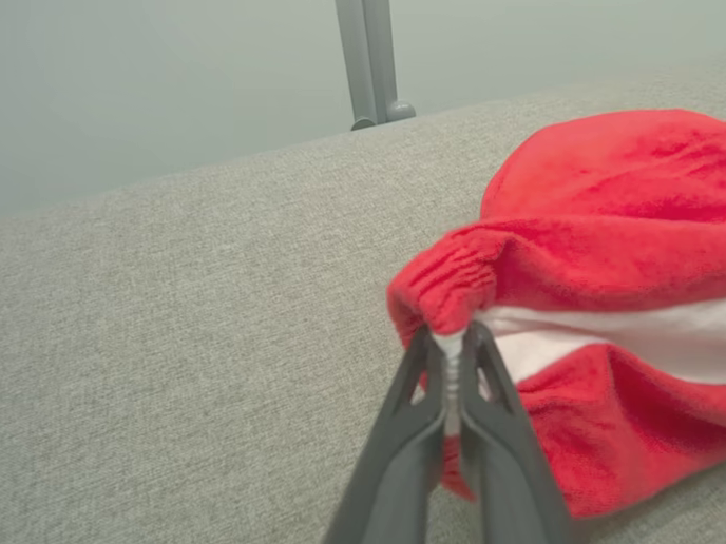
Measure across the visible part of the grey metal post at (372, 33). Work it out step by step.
Physical span ≈ 6.4 cm
Endpoints: (341, 38), (391, 31)
Apparent span = √((391 − 341)² + (38 − 31)²) = 50 px
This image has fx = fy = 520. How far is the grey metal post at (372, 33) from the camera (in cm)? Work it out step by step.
Depth = focal length × physical span / apparent span = 520 × 6.4 / 50 = 66.6 cm
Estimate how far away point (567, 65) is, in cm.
77.3
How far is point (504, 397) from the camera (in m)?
0.084
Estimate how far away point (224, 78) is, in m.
0.581
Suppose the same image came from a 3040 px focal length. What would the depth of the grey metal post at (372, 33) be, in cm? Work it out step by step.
Depth = focal length × physical span / apparent span = 3040 × 6.4 / 50 = 389.1 cm
